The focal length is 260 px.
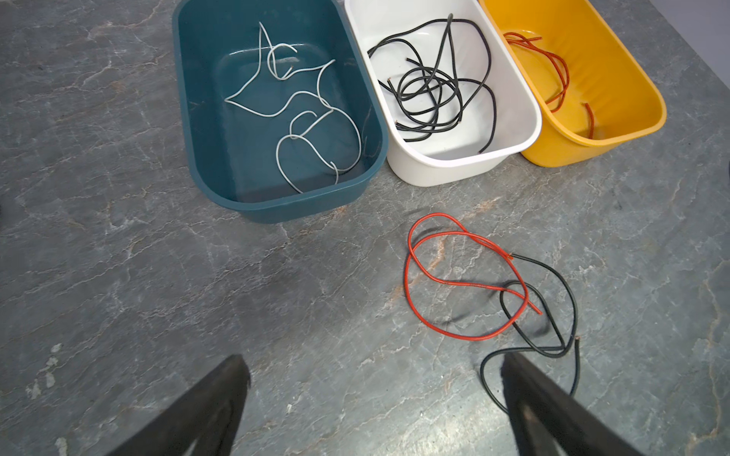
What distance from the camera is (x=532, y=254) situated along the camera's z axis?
284 millimetres

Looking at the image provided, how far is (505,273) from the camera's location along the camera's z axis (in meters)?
0.274

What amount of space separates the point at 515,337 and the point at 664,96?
458 millimetres

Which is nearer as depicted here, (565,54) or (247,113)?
(247,113)

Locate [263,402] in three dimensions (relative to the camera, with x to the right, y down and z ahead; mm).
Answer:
(-88, 137, 211)

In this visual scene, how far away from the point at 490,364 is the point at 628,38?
22.55 inches

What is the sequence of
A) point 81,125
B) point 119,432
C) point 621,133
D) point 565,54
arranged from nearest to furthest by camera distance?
point 119,432, point 81,125, point 621,133, point 565,54

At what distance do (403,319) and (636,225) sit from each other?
1.034ft

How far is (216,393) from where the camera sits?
7.7 cm

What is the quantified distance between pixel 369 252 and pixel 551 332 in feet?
0.652

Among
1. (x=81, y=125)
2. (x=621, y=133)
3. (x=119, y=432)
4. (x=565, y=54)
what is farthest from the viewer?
(x=565, y=54)

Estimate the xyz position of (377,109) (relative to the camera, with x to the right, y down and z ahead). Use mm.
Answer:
(7, -99, 237)

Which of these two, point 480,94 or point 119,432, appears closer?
point 119,432

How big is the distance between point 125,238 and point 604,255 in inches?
19.75

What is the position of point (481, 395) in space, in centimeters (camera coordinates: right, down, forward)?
(10.1, 14.5, 23.3)

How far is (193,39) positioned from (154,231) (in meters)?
0.185

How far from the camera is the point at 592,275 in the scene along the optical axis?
285 mm

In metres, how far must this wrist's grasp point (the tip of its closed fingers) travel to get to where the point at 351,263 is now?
0.164

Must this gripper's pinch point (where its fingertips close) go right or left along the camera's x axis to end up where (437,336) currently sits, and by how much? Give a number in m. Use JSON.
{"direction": "right", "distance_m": 0.065}

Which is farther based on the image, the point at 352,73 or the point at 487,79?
the point at 487,79

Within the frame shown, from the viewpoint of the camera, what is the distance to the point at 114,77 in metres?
0.291

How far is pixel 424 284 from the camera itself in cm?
25.9

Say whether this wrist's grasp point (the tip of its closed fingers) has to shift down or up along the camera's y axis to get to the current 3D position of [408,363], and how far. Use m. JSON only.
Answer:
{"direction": "down", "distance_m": 0.067}

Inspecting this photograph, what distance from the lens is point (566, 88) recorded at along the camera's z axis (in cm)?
36.0

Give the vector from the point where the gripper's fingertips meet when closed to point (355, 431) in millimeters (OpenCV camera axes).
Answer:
(-11, 110, 118)

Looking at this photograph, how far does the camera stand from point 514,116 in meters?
0.284

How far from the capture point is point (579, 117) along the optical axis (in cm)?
35.7
